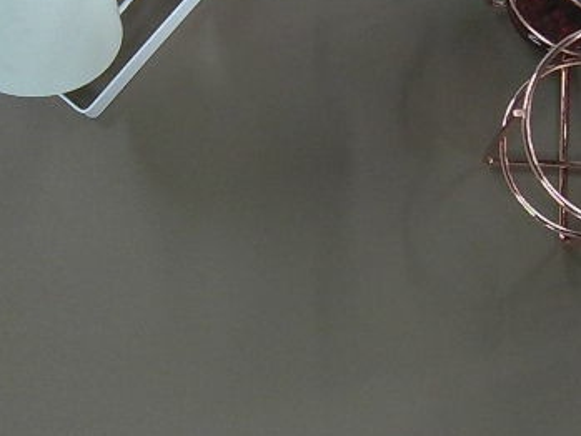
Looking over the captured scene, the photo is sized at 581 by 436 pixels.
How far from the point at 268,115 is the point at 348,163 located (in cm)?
5.2

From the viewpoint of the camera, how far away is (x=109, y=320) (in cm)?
43.1

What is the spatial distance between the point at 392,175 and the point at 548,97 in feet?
0.316

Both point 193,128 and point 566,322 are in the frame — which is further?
point 193,128

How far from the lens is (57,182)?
0.442 metres

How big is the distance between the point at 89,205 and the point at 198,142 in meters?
0.069

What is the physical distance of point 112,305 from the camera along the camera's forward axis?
0.432 m

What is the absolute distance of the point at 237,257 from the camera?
1.396 ft

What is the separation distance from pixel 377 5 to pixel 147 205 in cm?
16.9

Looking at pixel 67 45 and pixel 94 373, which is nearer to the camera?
pixel 67 45

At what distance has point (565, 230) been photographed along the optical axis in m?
0.395

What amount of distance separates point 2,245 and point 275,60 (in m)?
0.181

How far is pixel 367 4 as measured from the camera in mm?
429

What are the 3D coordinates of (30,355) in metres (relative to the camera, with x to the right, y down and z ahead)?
(-0.138, 0.073, 0.434)

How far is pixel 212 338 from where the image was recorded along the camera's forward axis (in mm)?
423

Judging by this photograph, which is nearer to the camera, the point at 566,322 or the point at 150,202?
the point at 566,322

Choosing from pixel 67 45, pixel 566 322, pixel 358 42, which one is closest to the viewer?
pixel 67 45

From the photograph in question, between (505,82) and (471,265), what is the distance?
103 mm

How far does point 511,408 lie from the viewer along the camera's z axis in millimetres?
400

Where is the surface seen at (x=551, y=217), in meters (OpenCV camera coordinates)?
(0.140, 0.000, 0.406)

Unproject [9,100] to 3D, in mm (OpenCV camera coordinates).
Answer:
(-158, -67, 449)

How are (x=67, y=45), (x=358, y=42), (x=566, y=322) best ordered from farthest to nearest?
(x=358, y=42)
(x=566, y=322)
(x=67, y=45)

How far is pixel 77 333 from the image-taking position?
0.432 m
